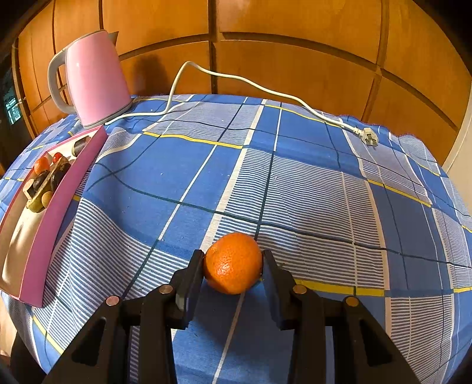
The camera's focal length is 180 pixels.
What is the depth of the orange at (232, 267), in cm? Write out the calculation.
Physical size ≈ 3.8 cm
Edges: (232, 232), (232, 294)
Size in the image = 294 − 232 = 62 px
Depth = focal length × physical size ÷ size in the image = 180 × 3.8 ÷ 62 = 11.0 cm
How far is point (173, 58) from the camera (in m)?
0.33
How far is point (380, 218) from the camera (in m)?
0.16
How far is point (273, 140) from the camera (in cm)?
24.0
